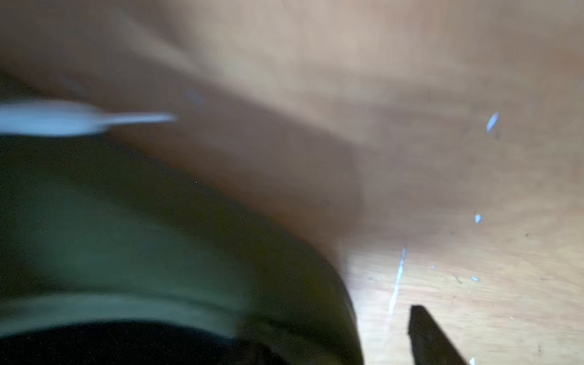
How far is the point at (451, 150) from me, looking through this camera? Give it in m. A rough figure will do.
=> 0.12
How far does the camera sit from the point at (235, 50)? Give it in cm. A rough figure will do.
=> 12
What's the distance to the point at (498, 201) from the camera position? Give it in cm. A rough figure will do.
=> 13
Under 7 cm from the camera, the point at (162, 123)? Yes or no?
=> No.
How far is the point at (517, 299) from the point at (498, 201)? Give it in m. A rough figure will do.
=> 0.05
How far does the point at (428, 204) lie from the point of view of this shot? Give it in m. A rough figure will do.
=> 0.13
